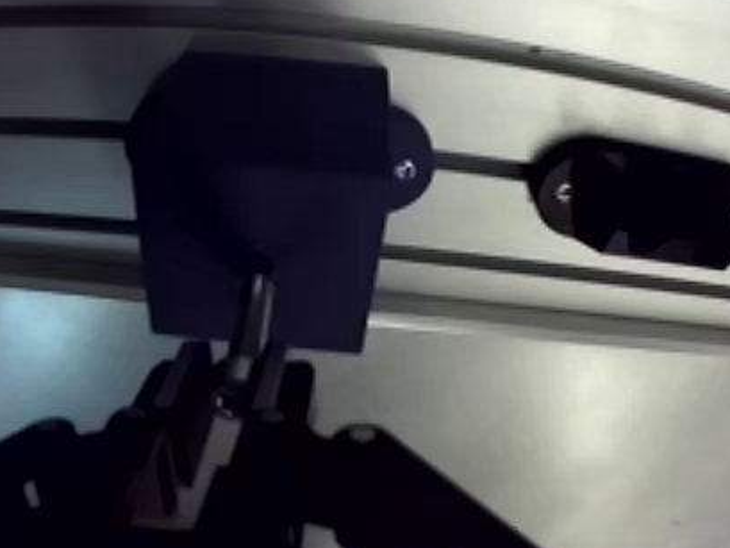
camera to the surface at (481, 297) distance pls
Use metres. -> 0.315
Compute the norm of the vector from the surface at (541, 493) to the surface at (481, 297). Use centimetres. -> 17.7
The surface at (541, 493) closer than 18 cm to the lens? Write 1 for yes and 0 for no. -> 0
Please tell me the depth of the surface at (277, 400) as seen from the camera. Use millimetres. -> 147
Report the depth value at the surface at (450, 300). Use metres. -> 0.316
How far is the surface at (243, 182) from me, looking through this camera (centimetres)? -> 19.0
